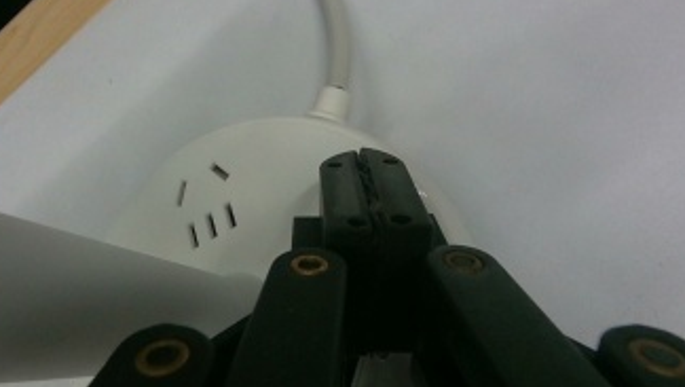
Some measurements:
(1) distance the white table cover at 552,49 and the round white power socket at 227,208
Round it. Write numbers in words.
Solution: eleven centimetres
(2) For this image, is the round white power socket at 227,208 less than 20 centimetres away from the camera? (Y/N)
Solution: Y
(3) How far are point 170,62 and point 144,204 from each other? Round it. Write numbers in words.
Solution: nine centimetres
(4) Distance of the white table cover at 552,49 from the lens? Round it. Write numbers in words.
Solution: fourteen centimetres
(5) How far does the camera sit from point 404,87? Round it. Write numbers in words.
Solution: fifteen centimetres
